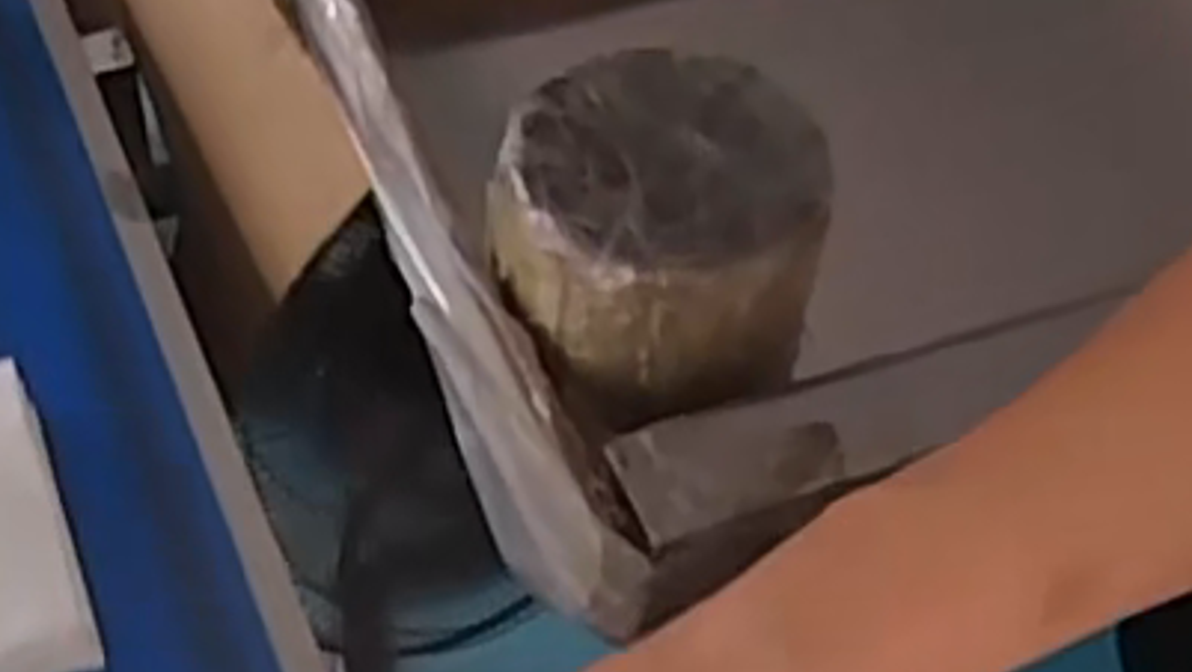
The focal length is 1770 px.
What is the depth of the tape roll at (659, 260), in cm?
48.3
